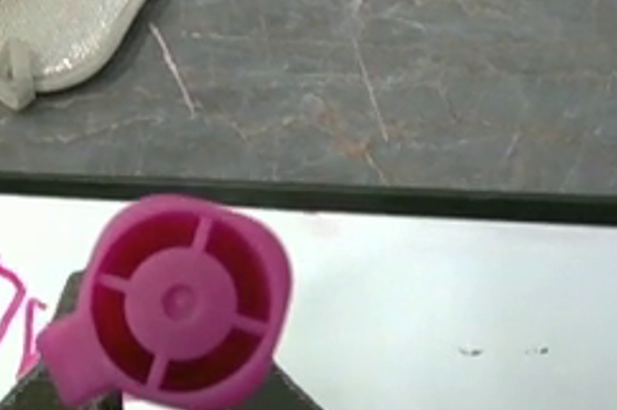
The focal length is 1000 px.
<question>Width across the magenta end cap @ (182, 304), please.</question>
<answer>About 1.7 centimeters</answer>
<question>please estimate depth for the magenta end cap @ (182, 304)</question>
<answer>About 8.0 centimeters</answer>
